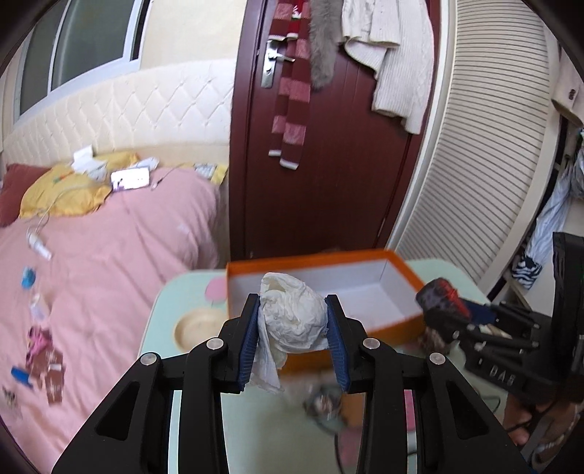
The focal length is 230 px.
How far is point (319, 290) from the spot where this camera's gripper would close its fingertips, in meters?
0.191

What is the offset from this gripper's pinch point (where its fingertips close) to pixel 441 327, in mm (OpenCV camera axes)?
(126, 35, 16)

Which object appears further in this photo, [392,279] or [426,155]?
[426,155]

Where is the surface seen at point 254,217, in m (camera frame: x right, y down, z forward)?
(-0.159, -0.118, 0.982)

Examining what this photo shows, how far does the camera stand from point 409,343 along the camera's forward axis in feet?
0.810

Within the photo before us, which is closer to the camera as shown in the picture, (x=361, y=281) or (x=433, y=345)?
(x=433, y=345)

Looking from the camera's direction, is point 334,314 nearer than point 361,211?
Yes

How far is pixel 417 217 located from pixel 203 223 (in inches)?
35.30

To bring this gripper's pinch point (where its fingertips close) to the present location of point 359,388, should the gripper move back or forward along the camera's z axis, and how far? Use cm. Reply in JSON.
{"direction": "back", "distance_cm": 7.0}

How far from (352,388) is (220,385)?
0.043 m

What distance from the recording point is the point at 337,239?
43.12 inches

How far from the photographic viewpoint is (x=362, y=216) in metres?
1.029

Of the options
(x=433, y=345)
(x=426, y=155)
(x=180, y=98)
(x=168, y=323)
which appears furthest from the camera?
(x=426, y=155)

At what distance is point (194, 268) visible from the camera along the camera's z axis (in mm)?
476

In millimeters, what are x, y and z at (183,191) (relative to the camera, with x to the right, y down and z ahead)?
(-316, -154, 600)

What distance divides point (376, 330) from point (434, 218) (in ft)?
2.722

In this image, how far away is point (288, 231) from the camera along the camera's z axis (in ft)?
3.413

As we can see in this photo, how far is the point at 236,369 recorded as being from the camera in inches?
2.54

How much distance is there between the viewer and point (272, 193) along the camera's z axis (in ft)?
3.021

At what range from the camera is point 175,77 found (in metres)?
0.581

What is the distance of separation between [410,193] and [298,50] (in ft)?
2.554

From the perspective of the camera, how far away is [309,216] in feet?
3.289

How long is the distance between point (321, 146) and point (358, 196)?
286 mm

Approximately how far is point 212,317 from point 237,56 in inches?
31.97

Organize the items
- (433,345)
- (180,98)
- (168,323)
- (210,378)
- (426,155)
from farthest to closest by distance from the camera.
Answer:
1. (426,155)
2. (180,98)
3. (168,323)
4. (433,345)
5. (210,378)

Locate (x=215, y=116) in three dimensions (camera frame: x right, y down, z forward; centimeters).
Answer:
(-27.7, -47.2, 70.4)

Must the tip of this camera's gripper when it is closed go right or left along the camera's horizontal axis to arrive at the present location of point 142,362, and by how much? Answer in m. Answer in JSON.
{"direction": "left", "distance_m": 0.051}
